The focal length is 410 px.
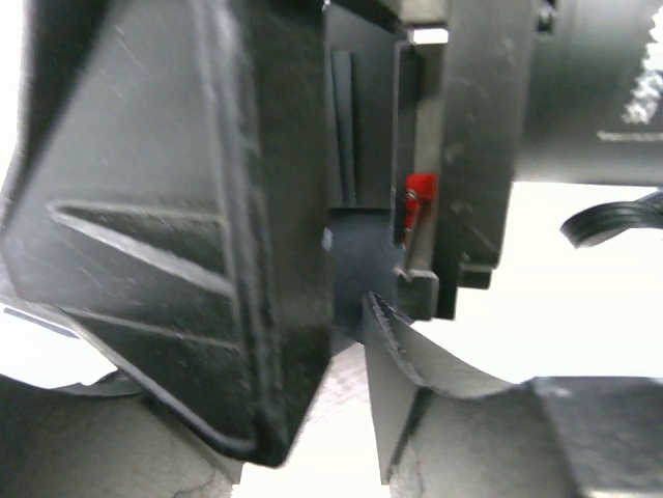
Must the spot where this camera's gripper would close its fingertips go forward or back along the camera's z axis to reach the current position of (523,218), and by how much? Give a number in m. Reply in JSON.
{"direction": "forward", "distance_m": 0.026}

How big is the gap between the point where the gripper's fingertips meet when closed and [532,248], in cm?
9.9

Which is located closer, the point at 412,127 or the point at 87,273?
the point at 87,273

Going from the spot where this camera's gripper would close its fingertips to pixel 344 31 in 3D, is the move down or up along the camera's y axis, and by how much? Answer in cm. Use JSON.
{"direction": "up", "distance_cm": 8.2}

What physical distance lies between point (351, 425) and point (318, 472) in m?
0.02

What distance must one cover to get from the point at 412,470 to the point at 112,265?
6.0 cm

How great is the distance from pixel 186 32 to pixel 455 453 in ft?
0.20

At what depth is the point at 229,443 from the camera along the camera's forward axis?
6.8 centimetres

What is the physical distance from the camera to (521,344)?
0.572 ft

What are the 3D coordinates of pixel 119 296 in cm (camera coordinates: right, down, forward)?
(-3.6, 0.7, 6.9)

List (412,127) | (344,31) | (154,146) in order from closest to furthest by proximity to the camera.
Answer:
(154,146) → (412,127) → (344,31)

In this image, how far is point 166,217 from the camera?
0.06 metres

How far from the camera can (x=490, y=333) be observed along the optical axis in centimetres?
17.4

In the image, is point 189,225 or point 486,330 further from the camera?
point 486,330

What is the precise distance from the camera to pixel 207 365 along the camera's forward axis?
2.48 inches

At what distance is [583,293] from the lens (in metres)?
0.18

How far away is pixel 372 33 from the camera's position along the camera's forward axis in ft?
0.39

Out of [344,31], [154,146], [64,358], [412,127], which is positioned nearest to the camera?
[154,146]

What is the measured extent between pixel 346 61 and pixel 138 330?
97 millimetres

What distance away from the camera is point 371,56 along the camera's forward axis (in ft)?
0.40

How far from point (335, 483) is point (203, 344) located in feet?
0.45

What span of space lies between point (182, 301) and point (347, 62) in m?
0.09

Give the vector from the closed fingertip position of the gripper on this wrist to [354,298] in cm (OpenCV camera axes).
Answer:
(1.5, 0.1, 1.3)

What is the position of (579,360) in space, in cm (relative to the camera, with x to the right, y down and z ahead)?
(10.9, 4.6, 17.5)

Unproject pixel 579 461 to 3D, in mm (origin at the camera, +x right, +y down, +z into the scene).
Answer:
(19, 15, 30)

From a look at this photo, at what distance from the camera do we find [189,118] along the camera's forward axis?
5.3cm

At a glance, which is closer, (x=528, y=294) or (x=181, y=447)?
(x=181, y=447)
